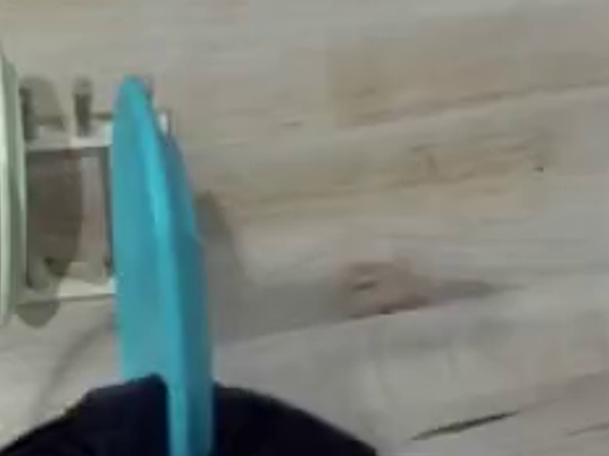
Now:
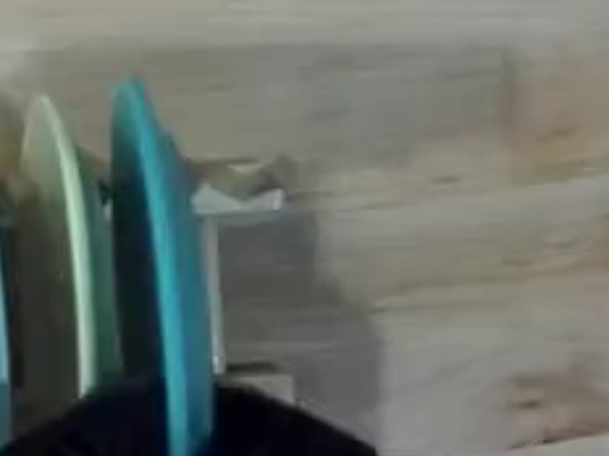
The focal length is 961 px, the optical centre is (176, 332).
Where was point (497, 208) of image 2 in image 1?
[330, 144]
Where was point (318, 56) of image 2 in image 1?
[194, 45]
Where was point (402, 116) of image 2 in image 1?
[256, 83]
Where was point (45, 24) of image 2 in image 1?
[4, 30]
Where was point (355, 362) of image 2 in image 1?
[232, 255]
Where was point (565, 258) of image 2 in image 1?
[384, 178]
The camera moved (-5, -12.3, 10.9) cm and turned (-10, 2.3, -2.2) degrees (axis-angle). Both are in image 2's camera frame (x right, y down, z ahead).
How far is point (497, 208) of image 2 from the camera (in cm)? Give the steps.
Same point in image 1: (330, 144)
Lens distortion: small
Without the rotation = (330, 144) rotated by (10, -2.3, 2.2) degrees = (308, -31)
Shift in y = -31 − 208 = -239 px
Pixels from centre = -31 − 332 = -363 px
Depth = (focal length × move down − pixels from centre × move ahead) ÷ shift = (961 × (-12.3) − (-363) × 10.9) ÷ (-239) = (-11820.3 − (-3956.7)) ÷ (-239) = -7863.6 ÷ (-239) = 32.9 cm
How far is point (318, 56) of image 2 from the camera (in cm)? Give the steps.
Same point in image 1: (194, 45)
Lens distortion: small
Without the rotation = (194, 45) rotated by (10, -2.3, 2.2) degrees = (170, -149)
Shift in y = -149 − 56 = -205 px
Pixels from centre = -149 − 332 = -481 px
Depth = (focal length × move down − pixels from centre × move ahead) ÷ shift = (961 × (-12.3) − (-481) × 10.9) ÷ (-205) = (-11820.3 − (-5242.9)) ÷ (-205) = -6577.4 ÷ (-205) = 32.1 cm
